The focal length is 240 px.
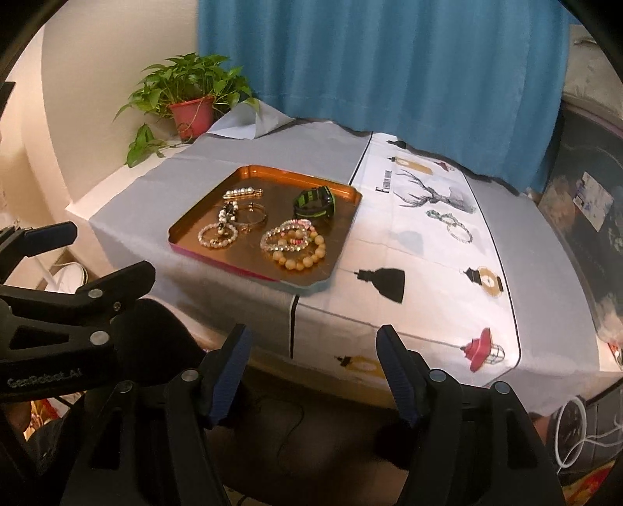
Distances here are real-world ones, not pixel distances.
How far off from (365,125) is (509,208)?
20.56 inches

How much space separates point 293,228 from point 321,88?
61.7 cm

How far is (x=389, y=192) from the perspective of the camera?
0.46 metres

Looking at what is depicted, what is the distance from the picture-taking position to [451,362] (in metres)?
0.25

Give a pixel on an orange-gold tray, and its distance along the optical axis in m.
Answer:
[249, 271], 0.274 m

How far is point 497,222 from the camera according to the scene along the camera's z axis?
0.44 m

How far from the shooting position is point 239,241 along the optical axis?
0.33 m

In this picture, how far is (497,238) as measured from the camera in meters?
0.40

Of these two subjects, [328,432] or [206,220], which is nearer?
[206,220]

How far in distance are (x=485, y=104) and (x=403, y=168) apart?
35.4 centimetres

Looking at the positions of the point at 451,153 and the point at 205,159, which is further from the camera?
the point at 451,153

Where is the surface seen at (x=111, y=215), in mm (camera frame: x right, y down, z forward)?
(-420, -101, 366)

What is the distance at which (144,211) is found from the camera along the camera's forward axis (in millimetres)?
373

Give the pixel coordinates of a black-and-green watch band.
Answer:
(314, 202)

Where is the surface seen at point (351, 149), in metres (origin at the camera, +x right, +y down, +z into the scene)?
(0.108, -0.318, 0.612)

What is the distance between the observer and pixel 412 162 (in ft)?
1.98

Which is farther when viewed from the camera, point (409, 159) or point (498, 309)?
point (409, 159)

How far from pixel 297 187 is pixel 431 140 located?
0.48 metres

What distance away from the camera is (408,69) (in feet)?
1.69
